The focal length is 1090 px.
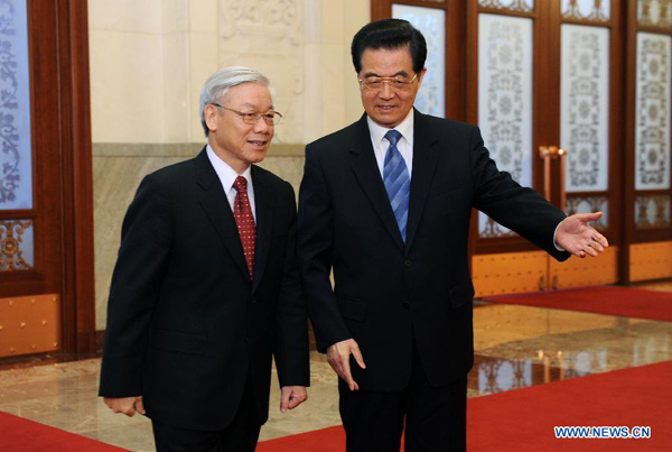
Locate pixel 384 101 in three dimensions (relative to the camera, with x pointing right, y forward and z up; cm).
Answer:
(13, 292, 33)

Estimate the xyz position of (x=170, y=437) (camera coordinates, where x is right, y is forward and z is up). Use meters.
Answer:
(-0.42, 2.76, -0.54)

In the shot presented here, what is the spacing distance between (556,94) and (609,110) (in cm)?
82

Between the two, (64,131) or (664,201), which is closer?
(64,131)

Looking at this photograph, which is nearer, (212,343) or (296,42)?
(212,343)

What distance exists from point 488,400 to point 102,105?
3040 mm

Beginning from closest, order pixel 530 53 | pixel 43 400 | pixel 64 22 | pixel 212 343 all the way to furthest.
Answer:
1. pixel 212 343
2. pixel 43 400
3. pixel 64 22
4. pixel 530 53

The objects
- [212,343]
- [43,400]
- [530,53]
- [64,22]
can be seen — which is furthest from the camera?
[530,53]

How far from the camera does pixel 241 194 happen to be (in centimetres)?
287

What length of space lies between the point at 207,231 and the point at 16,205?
4121 millimetres

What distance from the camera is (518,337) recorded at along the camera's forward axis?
735 cm

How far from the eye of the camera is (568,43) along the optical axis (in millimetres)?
9719

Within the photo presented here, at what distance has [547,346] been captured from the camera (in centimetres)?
698

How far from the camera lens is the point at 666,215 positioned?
35.3 ft

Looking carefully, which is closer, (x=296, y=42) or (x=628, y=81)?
(x=296, y=42)

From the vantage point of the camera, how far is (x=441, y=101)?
884 centimetres

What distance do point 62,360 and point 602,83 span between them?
229 inches

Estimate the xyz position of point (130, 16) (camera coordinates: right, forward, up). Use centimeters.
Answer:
(-128, 681, 131)

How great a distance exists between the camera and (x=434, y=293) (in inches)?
115

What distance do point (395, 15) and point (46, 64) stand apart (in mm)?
2879

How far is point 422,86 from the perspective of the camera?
8680 millimetres

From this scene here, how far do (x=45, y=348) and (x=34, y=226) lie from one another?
2.45 feet

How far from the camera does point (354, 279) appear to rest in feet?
9.63
